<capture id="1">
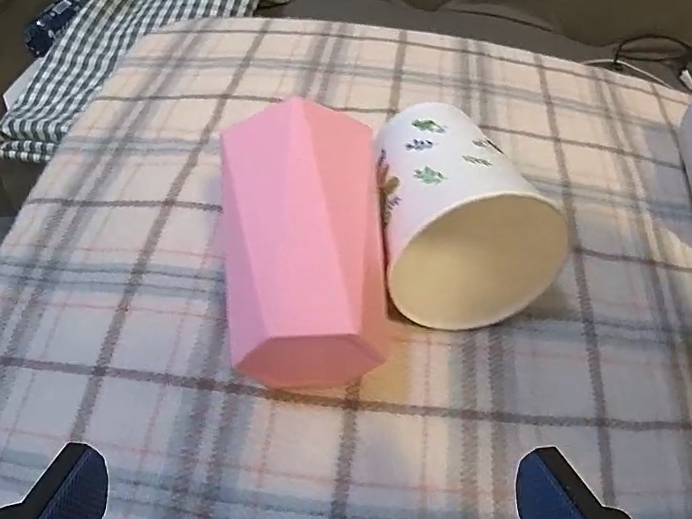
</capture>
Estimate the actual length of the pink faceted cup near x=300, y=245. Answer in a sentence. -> Tip to tip, the pink faceted cup near x=300, y=245 measures about 10.7 cm.
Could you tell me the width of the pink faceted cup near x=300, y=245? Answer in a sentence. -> Edge to edge, the pink faceted cup near x=300, y=245 spans 5.6 cm.
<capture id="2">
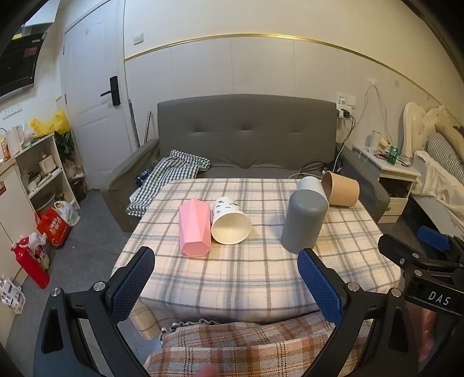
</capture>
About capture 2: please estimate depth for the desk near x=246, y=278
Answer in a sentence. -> The estimated depth of the desk near x=246, y=278 from the camera is 26.5 cm.
